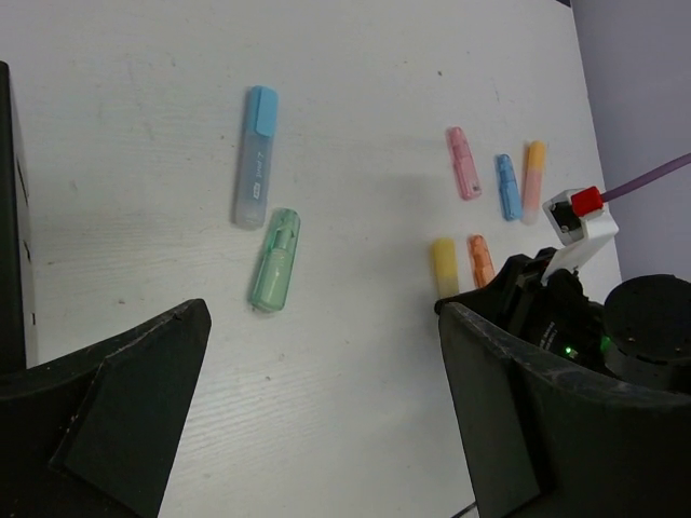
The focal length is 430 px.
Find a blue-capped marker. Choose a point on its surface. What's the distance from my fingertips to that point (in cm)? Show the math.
Where the fingertips would meet: at (322, 310), depth ~ 14.9 cm
Blue-capped marker: at (262, 107), depth ~ 33.9 cm
Ahead = object depth - fingertip depth = 33.9 - 14.9 = 19.0 cm
Right of the fingertips ~ -5.5 cm
Down from the fingertips ~ -14.2 cm
Total distance = sqrt(ahead**2 + right**2 + down**2) = sqrt(19.0**2 + (-5.5)**2 + (-14.2)**2) = 24.3 cm
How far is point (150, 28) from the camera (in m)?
0.31
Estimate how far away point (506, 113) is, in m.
0.57
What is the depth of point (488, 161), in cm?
53.2
